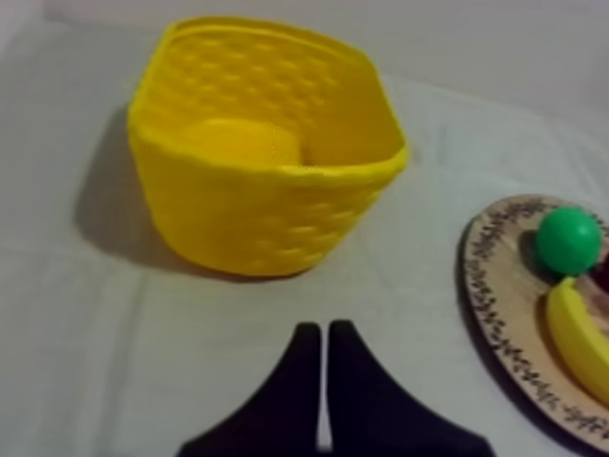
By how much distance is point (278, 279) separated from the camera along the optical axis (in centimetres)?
37.6

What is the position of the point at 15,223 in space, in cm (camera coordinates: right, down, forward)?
(-23.2, -0.5, 35.0)

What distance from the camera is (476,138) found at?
0.612 metres

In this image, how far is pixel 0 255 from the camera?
1.068ft

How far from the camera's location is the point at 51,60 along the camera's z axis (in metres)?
0.534

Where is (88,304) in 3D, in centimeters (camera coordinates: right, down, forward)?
(-15.0, 5.2, 31.9)

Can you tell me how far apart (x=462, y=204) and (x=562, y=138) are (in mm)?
327

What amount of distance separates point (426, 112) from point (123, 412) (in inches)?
20.60

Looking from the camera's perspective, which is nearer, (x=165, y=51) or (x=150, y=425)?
(x=150, y=425)

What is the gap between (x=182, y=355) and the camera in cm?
31.0

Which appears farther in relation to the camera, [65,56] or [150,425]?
[65,56]

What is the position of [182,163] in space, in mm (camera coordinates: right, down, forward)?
(-71, -38, 282)

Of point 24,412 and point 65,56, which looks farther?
point 65,56

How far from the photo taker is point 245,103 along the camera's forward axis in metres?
0.496

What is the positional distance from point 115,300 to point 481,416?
0.273 metres

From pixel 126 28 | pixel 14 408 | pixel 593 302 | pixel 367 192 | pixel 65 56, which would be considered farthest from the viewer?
pixel 126 28

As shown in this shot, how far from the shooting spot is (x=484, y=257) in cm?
43.5

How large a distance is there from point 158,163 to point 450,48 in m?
0.535

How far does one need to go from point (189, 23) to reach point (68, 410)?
1.107 feet

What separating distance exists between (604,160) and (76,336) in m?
0.763

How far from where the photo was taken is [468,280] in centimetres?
40.4

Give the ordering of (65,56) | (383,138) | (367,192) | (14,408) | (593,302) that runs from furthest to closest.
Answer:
1. (65,56)
2. (593,302)
3. (383,138)
4. (367,192)
5. (14,408)

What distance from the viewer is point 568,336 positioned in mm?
365
